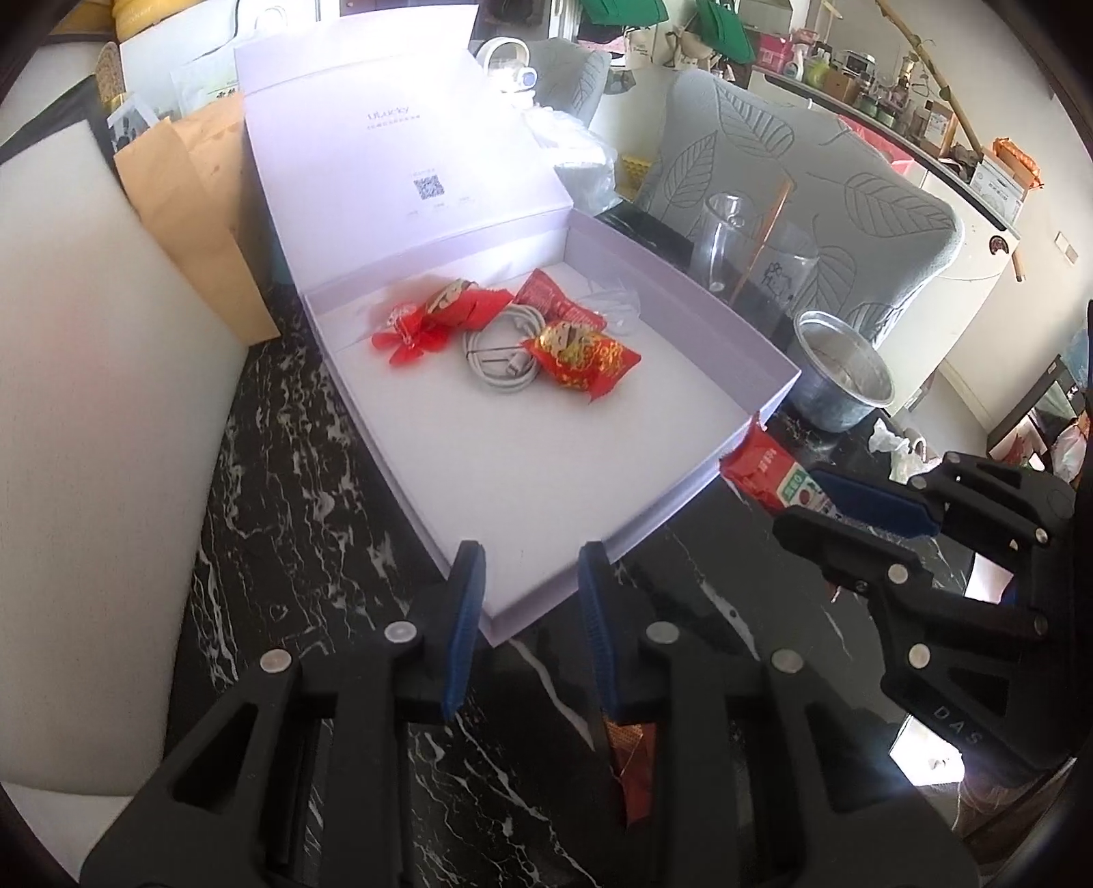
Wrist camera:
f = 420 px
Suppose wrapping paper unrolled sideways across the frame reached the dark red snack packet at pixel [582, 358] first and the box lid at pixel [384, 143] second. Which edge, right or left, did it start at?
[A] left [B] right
[B] right
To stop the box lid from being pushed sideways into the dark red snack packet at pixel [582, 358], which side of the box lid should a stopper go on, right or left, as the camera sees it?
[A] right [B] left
[A] right
